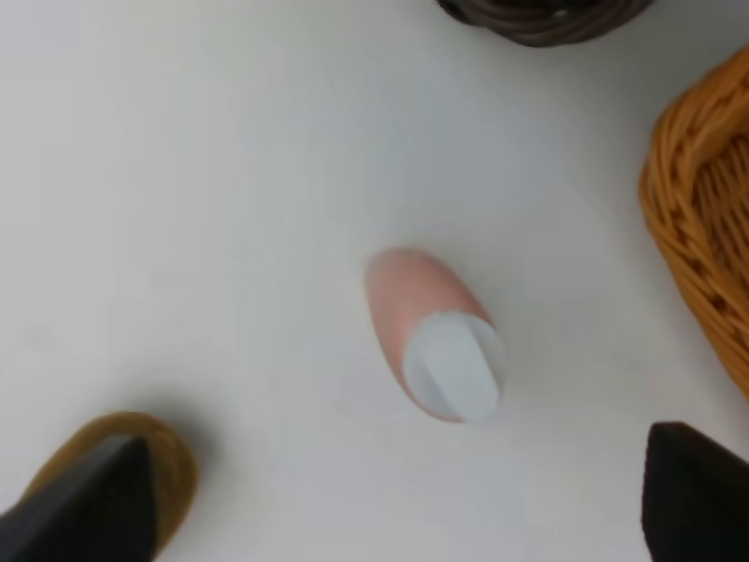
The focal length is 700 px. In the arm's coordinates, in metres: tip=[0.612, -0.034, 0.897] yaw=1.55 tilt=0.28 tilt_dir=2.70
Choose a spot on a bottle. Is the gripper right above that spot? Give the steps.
Bottle: pixel (435, 340)
Where the gripper would land: (332, 299)
Gap right in the picture ≈ 0.023 m
Gap up in the picture ≈ 0.003 m
Picture right, in the arm's axes = (cos(yaw), sin(yaw)) = (cos(1.55), sin(1.55)) = (0.021, 1.000)
Picture up, in the arm's axes = (-sin(yaw), cos(yaw)) = (-1.000, 0.021)
Move = gap right × picture right + gap up × picture up = 0.023 × (0.021, 1.000) + 0.003 × (-1.000, 0.021) = (-0.003, 0.023) m
Target = tip + move = (0.612, -0.034) + (-0.003, 0.023) = (0.609, -0.011) m
Distance to move = √((-0.003)² + 0.023²) = 0.023 m
Lined up (within 0.02 m)? 0.023 ≥ 0.02, so no
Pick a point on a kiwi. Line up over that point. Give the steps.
Kiwi: pixel (177, 471)
Where the gripper would land: (332, 299)
Gap right in the picture ≈ -0.061 m
Gap up in the picture ≈ -0.056 m
Picture right, in the arm's axes = (cos(yaw), sin(yaw)) = (cos(1.55), sin(1.55)) = (0.021, 1.000)
Picture up, in the arm's axes = (-sin(yaw), cos(yaw)) = (-1.000, 0.021)
Move = gap right × picture right + gap up × picture up = -0.061 × (0.021, 1.000) + (-0.056) × (-1.000, 0.021) = (0.055, -0.062) m
Target = tip + move = (0.612, -0.034) + (0.055, -0.062) = (0.667, -0.096) m
Distance to move = √(0.055² + (-0.062)²) = 0.083 m
Lined up to begin with (within 0.02 m)? 0.083 ≥ 0.02, so no
